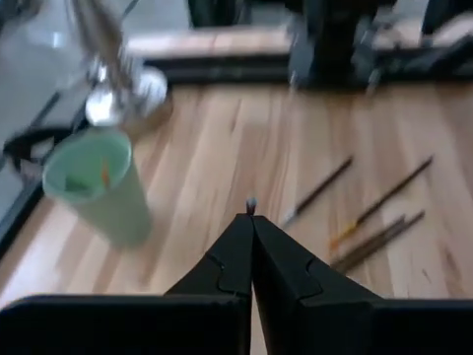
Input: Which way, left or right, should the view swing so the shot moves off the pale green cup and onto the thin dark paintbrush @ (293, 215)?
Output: right
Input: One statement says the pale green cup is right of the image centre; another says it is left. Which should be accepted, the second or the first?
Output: the second
